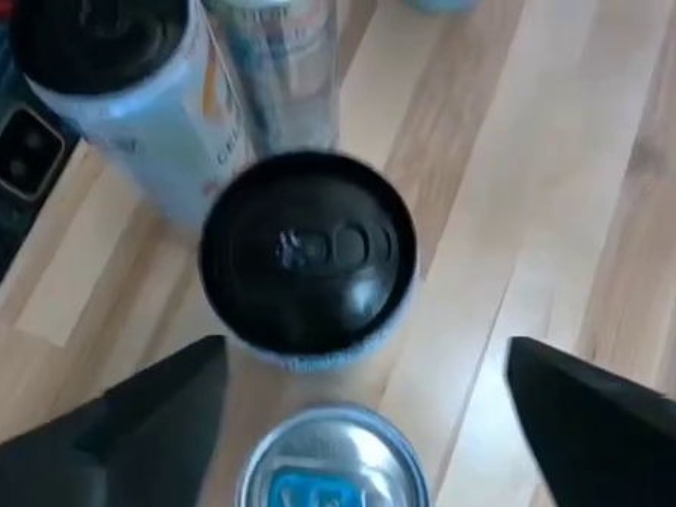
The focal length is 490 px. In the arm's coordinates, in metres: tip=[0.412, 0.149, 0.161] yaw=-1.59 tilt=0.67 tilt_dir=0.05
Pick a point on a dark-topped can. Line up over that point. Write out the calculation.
Dark-topped can: at (308, 258)
Spot straight below the gripper: (368, 362)
Offset right in the picture ≈ -0.014 m
Offset up in the picture ≈ 0.025 m
Picture right, in the arm's axes = (cos(yaw), sin(yaw)) = (cos(-1.59), sin(-1.59)) = (-0.019, -1.000)
Picture up, in the arm's axes = (-sin(yaw), cos(yaw)) = (1.000, -0.019)
Move = offset right * picture right + offset up * picture up = -0.014 * (-0.019, -1.000) + 0.025 * (1.000, -0.019) = (0.025, 0.014) m
Goal = tip + move = (0.412, 0.149) + (0.025, 0.014) = (0.437, 0.163) m
Distance to move = sqrt(0.025^2 + 0.014^2) = 0.029 m
Already lined up (within 0.02 m)? 0.029 >= 0.02, so no
